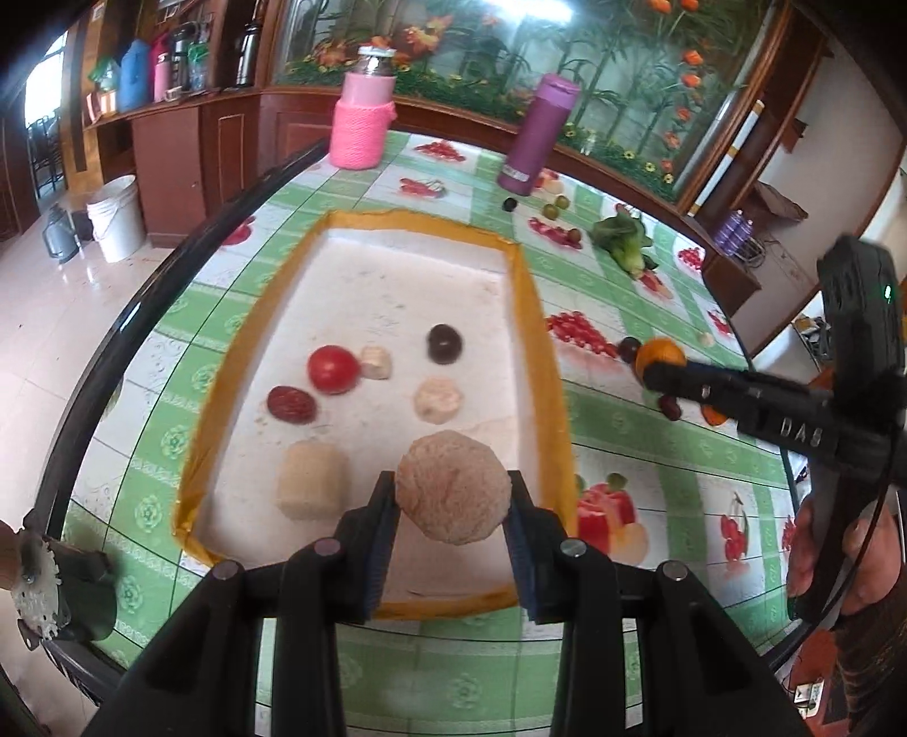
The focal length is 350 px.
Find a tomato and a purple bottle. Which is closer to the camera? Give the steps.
Tomato: pixel (332, 367), depth: about 19.6 cm
Purple bottle: pixel (552, 103), depth: about 36.0 cm
Comparison: 19.6 < 36.0
Answer: tomato
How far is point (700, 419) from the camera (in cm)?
31.6
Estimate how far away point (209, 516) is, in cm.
14.5
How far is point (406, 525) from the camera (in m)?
0.177
